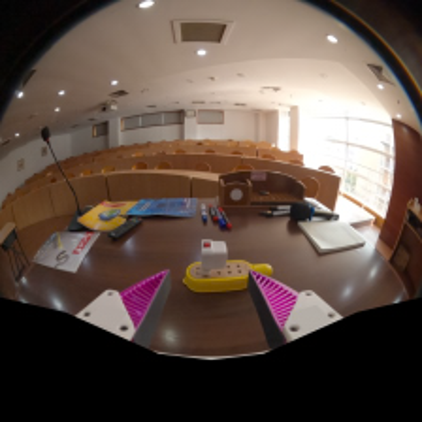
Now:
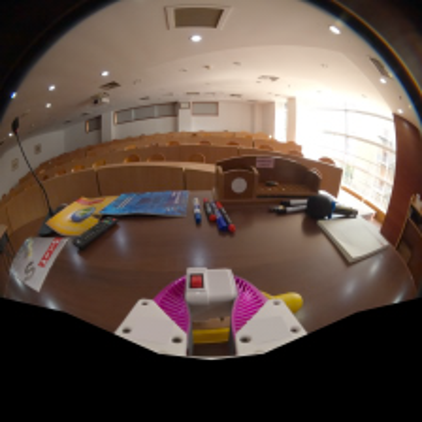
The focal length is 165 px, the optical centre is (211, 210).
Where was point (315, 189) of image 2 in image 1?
[301, 197]
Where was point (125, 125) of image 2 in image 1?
[132, 131]
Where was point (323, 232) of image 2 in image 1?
[301, 231]
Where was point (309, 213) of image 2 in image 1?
[292, 216]
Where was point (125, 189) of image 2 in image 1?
[134, 195]
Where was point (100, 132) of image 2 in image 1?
[107, 138]
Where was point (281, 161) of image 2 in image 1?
[272, 174]
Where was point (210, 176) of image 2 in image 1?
[214, 185]
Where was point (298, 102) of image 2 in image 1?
[301, 111]
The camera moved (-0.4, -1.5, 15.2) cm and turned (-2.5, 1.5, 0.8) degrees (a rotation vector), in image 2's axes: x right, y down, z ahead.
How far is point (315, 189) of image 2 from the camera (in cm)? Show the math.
Same point in image 1: (301, 197)
Lens distortion: too large to triangulate
Estimated depth ≈ 55.6 cm
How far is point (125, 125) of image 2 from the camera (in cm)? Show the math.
Same point in image 1: (132, 131)
Lens distortion: too large to triangulate
Estimated depth ≈ 574.2 cm
